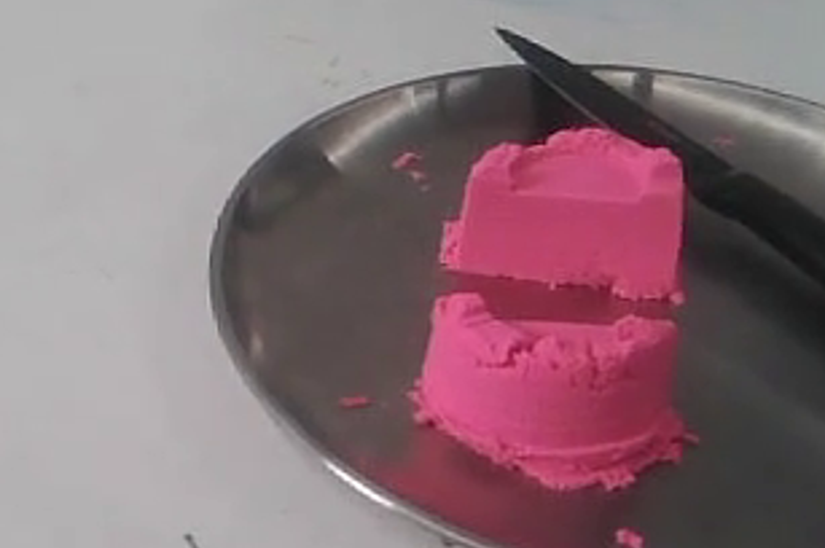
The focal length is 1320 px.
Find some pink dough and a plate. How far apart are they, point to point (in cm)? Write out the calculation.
Pink dough: pixel (568, 216), depth: about 39.2 cm
Plate: pixel (310, 307), depth: about 39.8 cm
Offset in the image plane: about 8.1 cm
Depth offset = 39.8 - 39.2 = 0.6 cm
Distance = sqrt(offset in the image plane^2 + depth offset^2) = sqrt(8.1^2 + 0.6^2) = 8.1 cm
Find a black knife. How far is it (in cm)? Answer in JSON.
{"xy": [788, 245], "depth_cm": 41.0}
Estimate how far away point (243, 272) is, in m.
0.402
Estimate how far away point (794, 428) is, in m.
0.358
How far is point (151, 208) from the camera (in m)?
0.447
